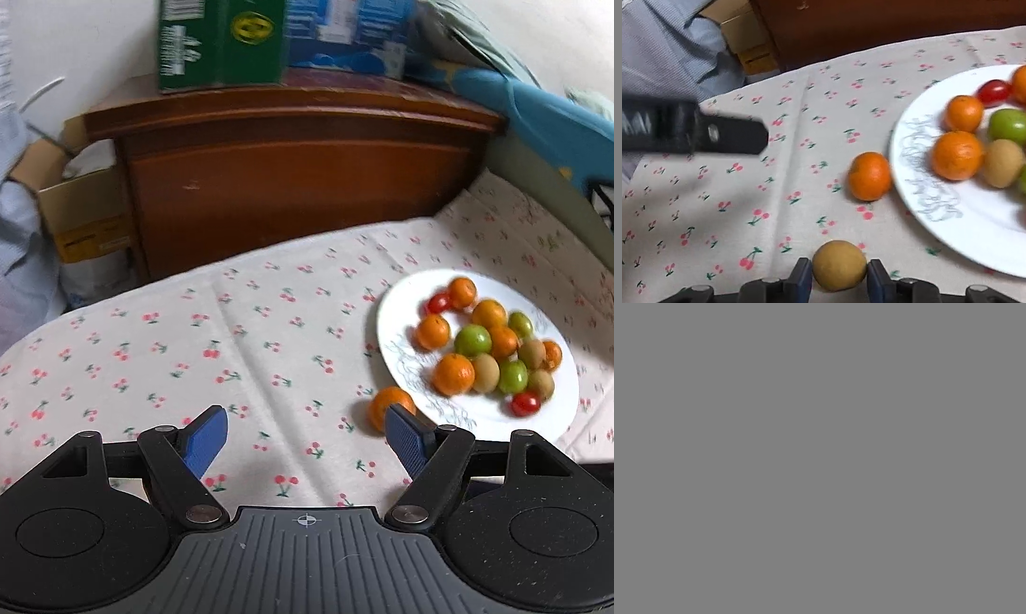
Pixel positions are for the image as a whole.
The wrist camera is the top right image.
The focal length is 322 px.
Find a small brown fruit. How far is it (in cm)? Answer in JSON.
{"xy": [839, 266], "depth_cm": 13.8}
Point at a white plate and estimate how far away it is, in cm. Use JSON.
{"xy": [992, 245], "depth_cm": 15.3}
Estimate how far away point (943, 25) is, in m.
0.34
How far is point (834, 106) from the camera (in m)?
0.30
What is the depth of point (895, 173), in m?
0.20
